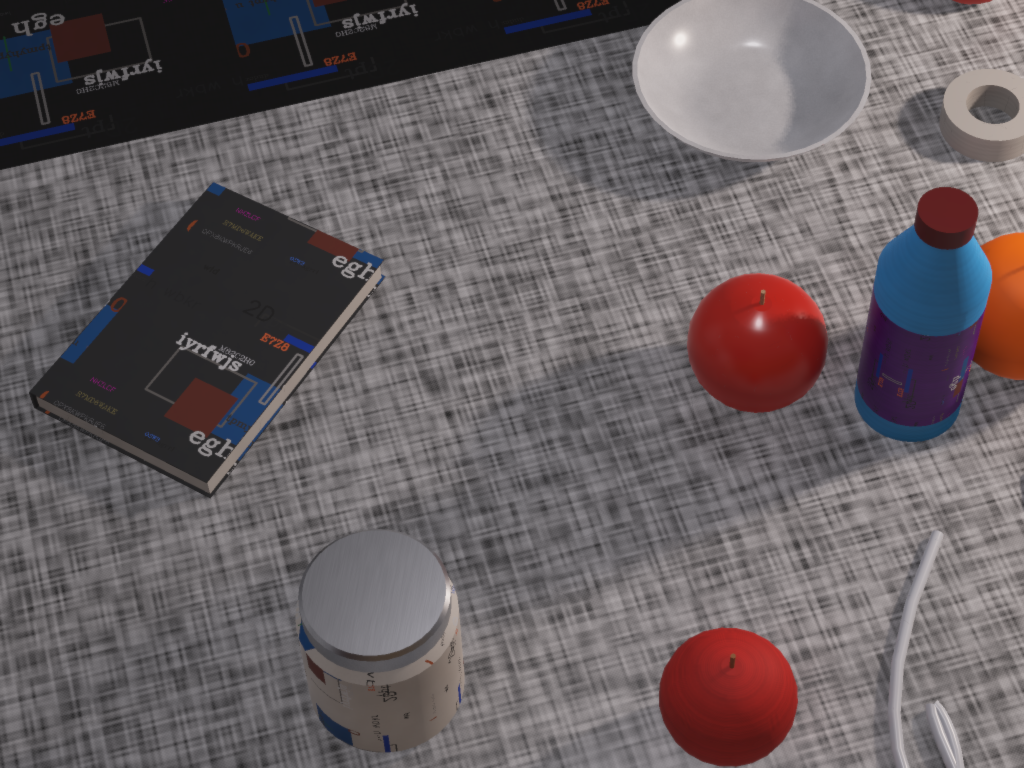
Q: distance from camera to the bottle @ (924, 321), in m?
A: 1.11 m
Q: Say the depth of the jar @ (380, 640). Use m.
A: 1.02 m
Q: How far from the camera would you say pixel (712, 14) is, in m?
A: 1.36 m
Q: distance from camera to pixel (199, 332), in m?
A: 1.23 m
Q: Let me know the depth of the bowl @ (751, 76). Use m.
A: 1.35 m
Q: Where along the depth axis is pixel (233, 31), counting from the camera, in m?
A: 2.62 m
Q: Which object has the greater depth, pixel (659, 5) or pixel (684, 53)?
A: pixel (659, 5)
